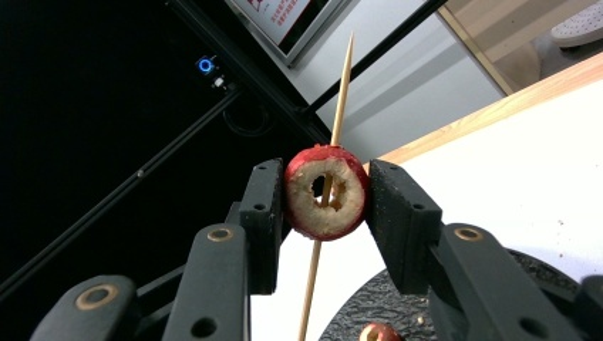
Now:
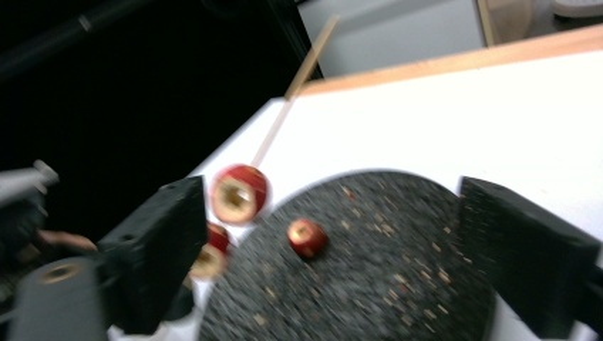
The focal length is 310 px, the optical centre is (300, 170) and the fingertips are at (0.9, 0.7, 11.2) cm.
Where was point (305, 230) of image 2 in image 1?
[377, 336]
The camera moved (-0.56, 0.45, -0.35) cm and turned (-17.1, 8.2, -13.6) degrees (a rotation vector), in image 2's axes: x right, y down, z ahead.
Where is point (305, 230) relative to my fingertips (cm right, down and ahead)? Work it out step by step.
Match in image 1: (377, 336)
Lens distortion: small
Without the rotation = (377, 336) rotated by (17.1, -8.2, 13.6) degrees = (300, 236)
Parallax in y = 236 - 230 = 6 px, too small to triangulate
Depth ≈ 25.2 cm
Right of the camera = (x - centre x) × depth / focal length = (305 - 300) × 25.2 / 310 = 0.4 cm
Down from the camera = (y - centre y) × depth / focal length = (230 - 170) × 25.2 / 310 = 4.9 cm
Offset = (right, down, depth) - fingertips = (0.4, 4.9, 25.2) - (0.9, 0.7, 11.2) = (-0.5, 4.2, 14.0) cm
Between the fingers? no
